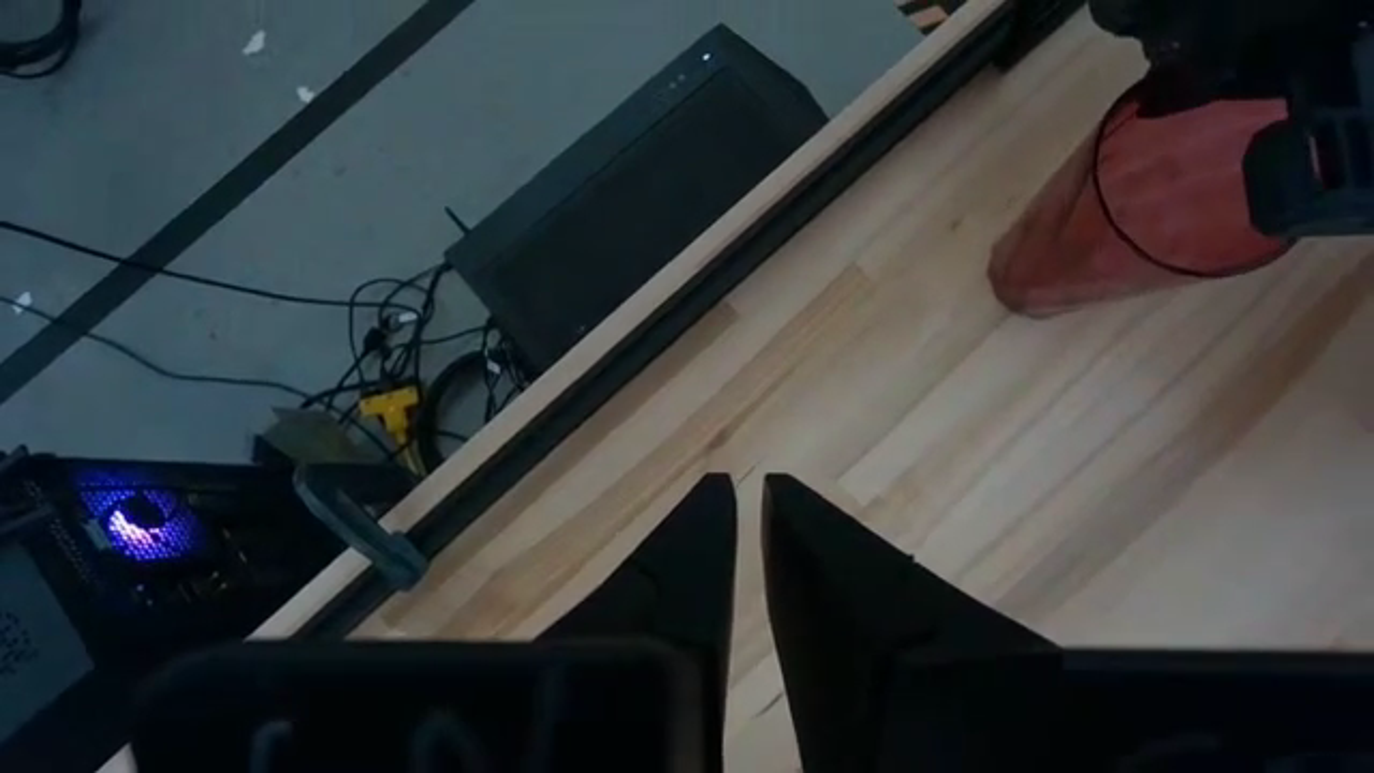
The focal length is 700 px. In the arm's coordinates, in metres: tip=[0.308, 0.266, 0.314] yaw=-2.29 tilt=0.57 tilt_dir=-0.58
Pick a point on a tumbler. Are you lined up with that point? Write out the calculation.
Tumbler: at (1136, 205)
Spot straight below the gripper: (756, 540)
Gap right in the image ~ 0.157 m
Gap up in the image ~ 0.131 m
Image right, in the arm's axes = (cos(yaw), sin(yaw)) = (cos(-2.29), sin(-2.29)) = (-0.659, -0.752)
Image up, in the arm's axes = (-sin(yaw), cos(yaw)) = (0.752, -0.659)
Move = gap right * image right + gap up * image up = 0.157 * (-0.659, -0.752) + 0.131 * (0.752, -0.659) = (-0.005, -0.204) m
Goal = tip + move = (0.308, 0.266) + (-0.005, -0.204) = (0.303, 0.062) m
Distance to move = sqrt((-0.005)**2 + (-0.204)**2) = 0.204 m
Lined up (within 0.02 m)? 0.204 >= 0.02, so no
